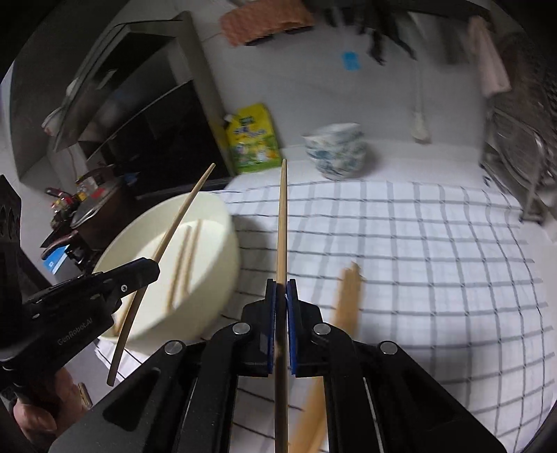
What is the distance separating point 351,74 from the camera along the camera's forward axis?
0.344 m

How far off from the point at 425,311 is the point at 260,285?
0.208m

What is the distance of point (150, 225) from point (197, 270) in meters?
0.187

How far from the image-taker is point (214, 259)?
0.697ft

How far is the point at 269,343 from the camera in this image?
0.073m

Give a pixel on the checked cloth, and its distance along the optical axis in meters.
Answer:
(435, 251), 0.233 meters

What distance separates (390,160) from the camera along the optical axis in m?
0.432

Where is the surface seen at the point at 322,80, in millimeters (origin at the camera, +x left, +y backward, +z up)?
(-94, -376, 351)

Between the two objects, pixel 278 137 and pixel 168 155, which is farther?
pixel 168 155

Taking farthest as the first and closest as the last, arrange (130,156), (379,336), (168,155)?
1. (130,156)
2. (168,155)
3. (379,336)

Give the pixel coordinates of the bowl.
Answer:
(223, 223)

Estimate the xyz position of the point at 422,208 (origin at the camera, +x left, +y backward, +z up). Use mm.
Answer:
(-231, -290, 47)

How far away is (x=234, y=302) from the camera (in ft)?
0.872

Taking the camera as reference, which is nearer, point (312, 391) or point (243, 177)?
point (312, 391)

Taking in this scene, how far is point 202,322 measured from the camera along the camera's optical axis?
8.67 inches

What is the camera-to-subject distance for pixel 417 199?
296mm

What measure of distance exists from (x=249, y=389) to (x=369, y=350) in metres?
0.169

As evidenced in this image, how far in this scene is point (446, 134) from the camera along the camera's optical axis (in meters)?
0.344

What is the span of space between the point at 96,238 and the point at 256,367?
50.1 cm
